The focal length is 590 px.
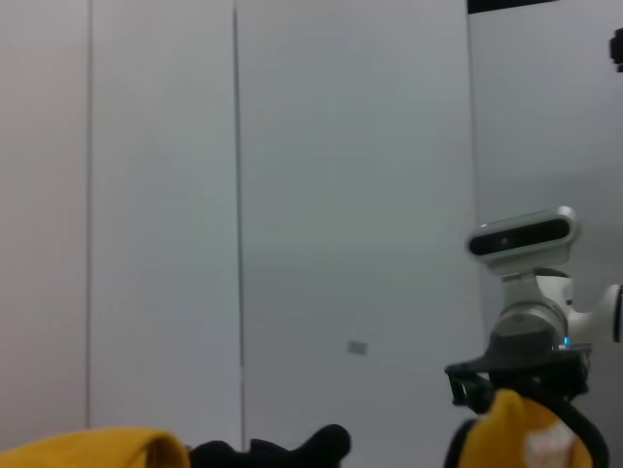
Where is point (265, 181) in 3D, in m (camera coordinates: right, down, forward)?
(-0.065, -0.090, 0.977)

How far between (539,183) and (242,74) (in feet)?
1.856

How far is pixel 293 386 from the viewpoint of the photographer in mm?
941

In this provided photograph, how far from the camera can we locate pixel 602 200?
1069mm

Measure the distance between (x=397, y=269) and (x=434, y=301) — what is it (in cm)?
7.5

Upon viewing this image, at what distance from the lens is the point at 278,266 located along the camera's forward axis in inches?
37.87

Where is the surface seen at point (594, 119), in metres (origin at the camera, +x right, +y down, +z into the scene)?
(0.525, -0.213, 1.087)

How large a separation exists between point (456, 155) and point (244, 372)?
483mm

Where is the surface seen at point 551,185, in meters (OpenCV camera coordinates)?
(0.446, -0.092, 1.082)

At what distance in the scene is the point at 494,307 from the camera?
916 mm

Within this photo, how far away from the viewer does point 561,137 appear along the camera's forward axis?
1.090 metres

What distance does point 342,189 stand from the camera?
96.0 centimetres

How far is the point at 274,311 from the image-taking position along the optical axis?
95.6 centimetres

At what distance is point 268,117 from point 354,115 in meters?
0.144

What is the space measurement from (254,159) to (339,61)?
0.697 ft

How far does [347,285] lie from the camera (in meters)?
0.944

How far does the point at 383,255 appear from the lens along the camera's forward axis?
0.941 meters

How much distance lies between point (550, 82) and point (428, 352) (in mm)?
561
